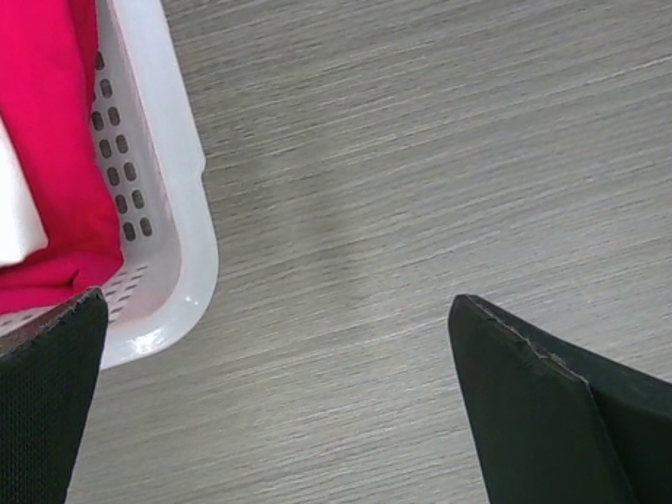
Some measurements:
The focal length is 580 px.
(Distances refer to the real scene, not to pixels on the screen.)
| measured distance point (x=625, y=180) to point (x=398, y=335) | 15.4 cm |
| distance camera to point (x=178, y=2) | 30.7 cm |
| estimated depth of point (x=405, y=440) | 32.9 cm |
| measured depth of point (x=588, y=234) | 32.8 cm |
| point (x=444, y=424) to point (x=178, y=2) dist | 27.9 cm |
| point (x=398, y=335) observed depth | 32.5 cm |
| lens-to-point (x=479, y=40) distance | 31.9 cm |
